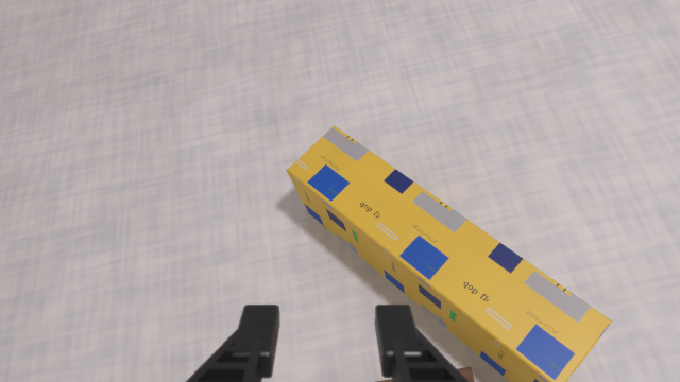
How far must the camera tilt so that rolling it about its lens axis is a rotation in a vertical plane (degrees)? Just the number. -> 59
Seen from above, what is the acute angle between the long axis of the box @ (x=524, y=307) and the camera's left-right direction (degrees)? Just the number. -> 44
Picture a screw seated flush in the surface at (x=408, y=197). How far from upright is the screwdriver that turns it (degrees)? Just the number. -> 0
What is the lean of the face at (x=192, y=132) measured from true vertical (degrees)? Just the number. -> 90
